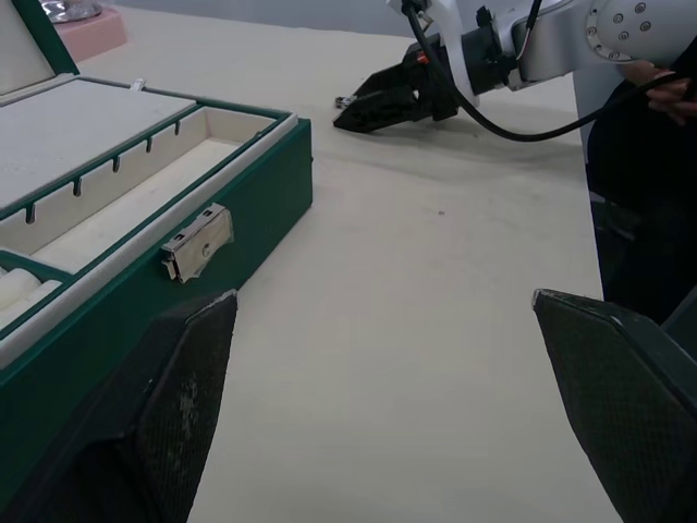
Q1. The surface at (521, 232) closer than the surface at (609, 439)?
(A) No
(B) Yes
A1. A

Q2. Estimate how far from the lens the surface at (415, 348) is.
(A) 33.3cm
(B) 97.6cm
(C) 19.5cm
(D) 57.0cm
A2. C

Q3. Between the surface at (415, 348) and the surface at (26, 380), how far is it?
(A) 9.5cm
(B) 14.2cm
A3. B

